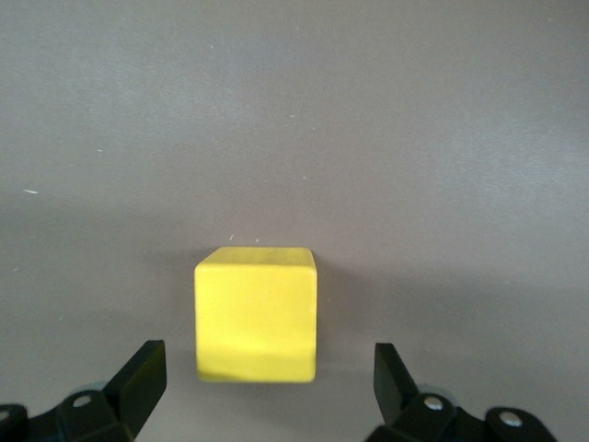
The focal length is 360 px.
Answer this for the image: the yellow block at (256, 313) closer to the camera than the point at (271, 96)?
[a] Yes
[b] No
[a]

please estimate depth for the point at (424, 73)
[a] 0.18 m
[b] 0.36 m
[a]

quick q: the point at (284, 94) under 0.23 m from the cam?
[a] No
[b] Yes
[b]

Could you estimate how far the point at (320, 108) is from the camera?
[a] 0.32 m
[b] 0.19 m
[b]

Estimate the distance that separates the point at (355, 208) and the yellow block at (256, 313).
[a] 0.08 m
[b] 0.15 m
[a]

what is distance of the point at (218, 181) to the camera
[a] 0.07 m
[b] 0.30 m
[c] 0.19 m
[d] 0.12 m
[c]

In this picture, how far from the camera is the point at (357, 291)?
[a] 0.32 m
[b] 0.19 m
[c] 0.12 m
[d] 0.53 m
[b]

